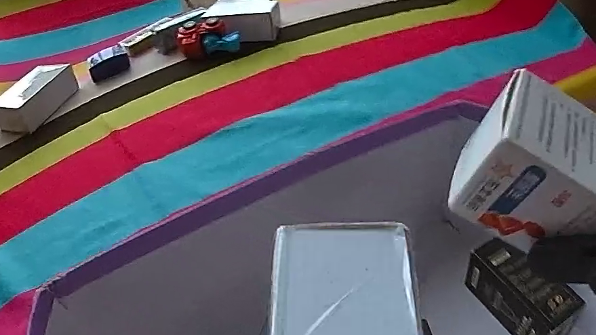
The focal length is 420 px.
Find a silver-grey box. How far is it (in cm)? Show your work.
Position in the image: (344, 315)
Opposite edges: (268, 326), (422, 326)
Span in pixels = 422 − 268 = 154 px
Actual span ≈ 3.5 cm
Depth = focal length × actual span / span in pixels = 420 × 3.5 / 154 = 9.5 cm
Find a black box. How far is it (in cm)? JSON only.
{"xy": [524, 298], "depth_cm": 23.1}
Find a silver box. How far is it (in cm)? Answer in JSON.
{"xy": [32, 97], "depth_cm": 29.4}
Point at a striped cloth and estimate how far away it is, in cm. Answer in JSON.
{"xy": [215, 104], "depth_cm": 31.5}
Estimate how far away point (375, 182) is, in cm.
23.0
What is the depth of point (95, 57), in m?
0.35
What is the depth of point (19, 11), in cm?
41.0
